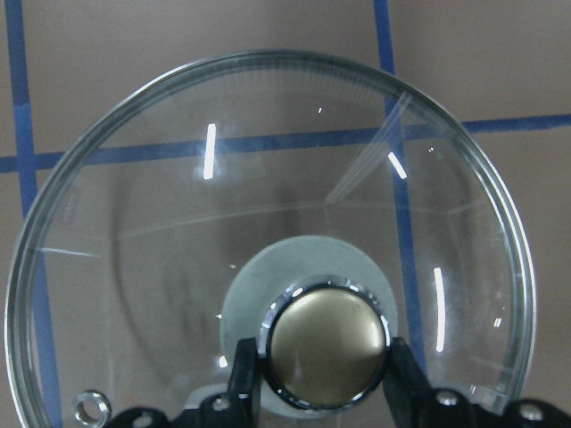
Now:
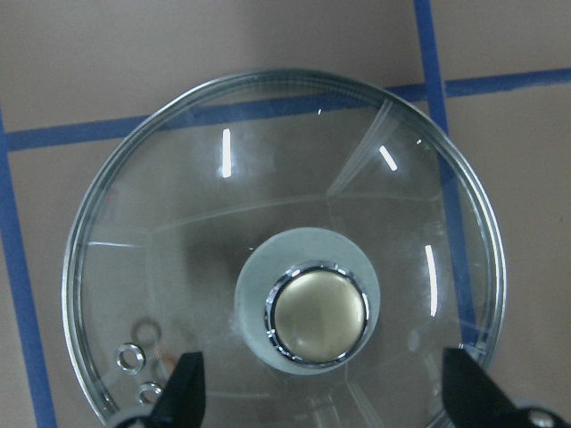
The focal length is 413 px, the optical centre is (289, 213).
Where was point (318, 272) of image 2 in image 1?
moved
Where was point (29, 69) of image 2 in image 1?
[57, 102]
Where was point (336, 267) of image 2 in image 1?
moved
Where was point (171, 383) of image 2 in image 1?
on the gripper
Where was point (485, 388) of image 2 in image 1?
on the gripper
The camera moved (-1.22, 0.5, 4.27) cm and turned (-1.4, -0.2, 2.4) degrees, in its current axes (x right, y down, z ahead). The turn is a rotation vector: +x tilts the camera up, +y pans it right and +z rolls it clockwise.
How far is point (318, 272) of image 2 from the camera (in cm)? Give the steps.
Same point in image 1: it moved, so can't triangulate
Depth ~ 16.8 cm
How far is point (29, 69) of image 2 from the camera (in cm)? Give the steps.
Same point in image 1: (57, 102)
Lens distortion: small
Without the rotation = (57, 102) rotated by (1.4, 0.2, -2.4) degrees = (53, 101)
Shift in y = 101 - 69 = 32 px
Pixels from centre = 101 - 213 = -112 px
Depth = (focal length * move down - pixels from centre * move ahead) / shift = (413 * 0.5 - (-112) * 4.27) / 32 = (206.5 - (-478.24)) / 32 = 684.74 / 32 = 21.4 cm
